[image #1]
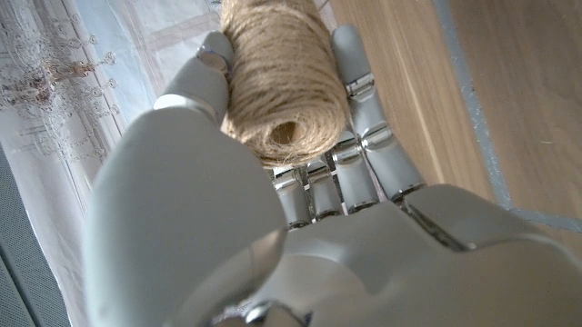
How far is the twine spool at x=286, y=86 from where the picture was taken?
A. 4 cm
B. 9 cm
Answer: B.
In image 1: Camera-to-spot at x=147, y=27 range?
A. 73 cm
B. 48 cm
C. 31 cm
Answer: B.
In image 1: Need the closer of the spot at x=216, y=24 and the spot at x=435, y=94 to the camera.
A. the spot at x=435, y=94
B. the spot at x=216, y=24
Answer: A.
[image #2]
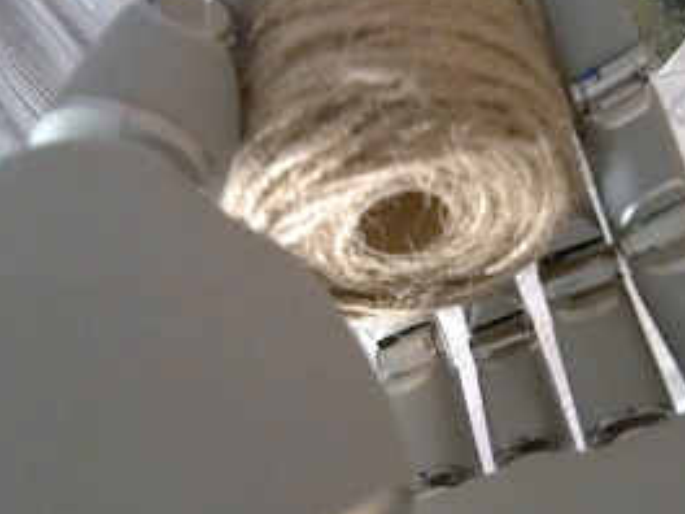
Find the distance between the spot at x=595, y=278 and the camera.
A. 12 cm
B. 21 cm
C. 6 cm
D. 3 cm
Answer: A.
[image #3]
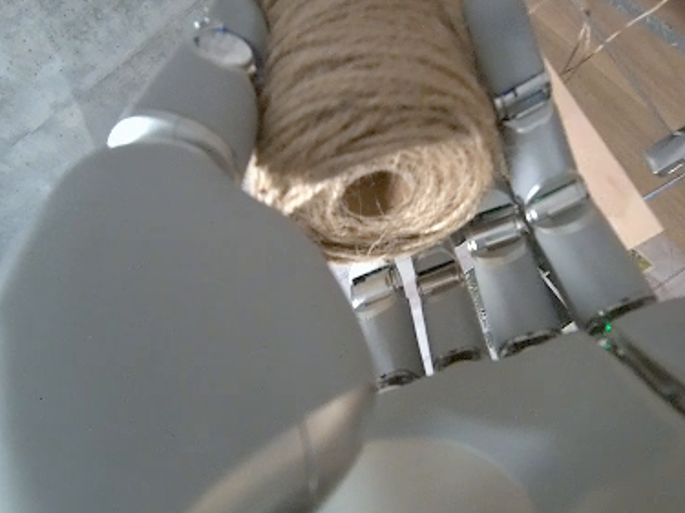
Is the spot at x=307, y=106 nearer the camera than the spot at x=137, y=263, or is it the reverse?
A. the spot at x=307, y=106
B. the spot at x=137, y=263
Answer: B.
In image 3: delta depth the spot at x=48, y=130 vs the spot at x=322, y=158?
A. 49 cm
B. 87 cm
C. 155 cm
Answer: B.
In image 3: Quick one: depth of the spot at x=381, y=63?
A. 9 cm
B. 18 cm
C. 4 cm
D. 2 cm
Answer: A.
